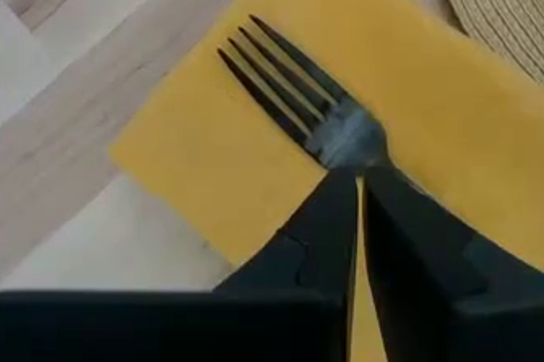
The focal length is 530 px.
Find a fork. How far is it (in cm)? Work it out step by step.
Position in the image: (325, 120)
Endpoints: (298, 143), (346, 90)
Size in pixels = sqrt((346 - 298)^2 + (143 - 90)^2) = 72 px
Actual size ≈ 2.5 cm
Depth = focal length * actual size / size in pixels = 530 * 2.5 / 72 = 18.4 cm
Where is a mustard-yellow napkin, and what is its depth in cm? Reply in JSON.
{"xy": [515, 161], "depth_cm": 18.6}
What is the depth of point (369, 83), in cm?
19.0
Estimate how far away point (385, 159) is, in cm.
18.5
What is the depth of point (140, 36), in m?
0.194
